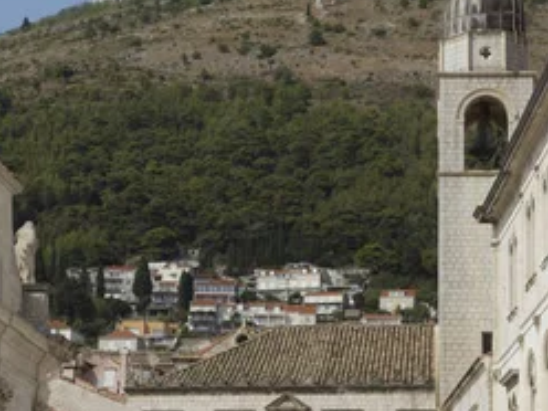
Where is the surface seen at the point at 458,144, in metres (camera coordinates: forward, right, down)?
(56.12, 6.17, -2.03)

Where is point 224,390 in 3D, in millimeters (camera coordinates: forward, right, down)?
(60910, -1794, 6673)

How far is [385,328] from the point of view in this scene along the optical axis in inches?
2525

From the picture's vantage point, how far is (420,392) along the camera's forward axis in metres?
59.5

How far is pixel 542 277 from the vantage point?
3312 cm

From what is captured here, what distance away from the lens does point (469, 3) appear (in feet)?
189

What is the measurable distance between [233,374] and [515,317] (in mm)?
25367

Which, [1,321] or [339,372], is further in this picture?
[339,372]

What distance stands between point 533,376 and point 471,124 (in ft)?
78.1

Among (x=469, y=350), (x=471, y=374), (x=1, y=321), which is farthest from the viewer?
(x=469, y=350)

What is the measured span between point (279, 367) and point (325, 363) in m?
1.71

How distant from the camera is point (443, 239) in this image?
54.9 meters

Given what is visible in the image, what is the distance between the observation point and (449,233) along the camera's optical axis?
179 ft

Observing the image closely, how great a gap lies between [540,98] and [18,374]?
1340 cm

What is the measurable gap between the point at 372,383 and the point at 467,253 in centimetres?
781

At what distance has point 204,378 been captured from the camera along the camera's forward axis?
202ft

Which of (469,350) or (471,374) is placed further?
(469,350)

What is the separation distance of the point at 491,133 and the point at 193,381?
14241 mm

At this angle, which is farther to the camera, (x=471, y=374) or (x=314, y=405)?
(x=314, y=405)

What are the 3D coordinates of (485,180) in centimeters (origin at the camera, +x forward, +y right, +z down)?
(5568, 701, -84)

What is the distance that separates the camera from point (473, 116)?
2225 inches

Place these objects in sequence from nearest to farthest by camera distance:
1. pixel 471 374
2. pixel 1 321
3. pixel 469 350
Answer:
pixel 1 321 < pixel 471 374 < pixel 469 350

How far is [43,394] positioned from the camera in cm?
3905
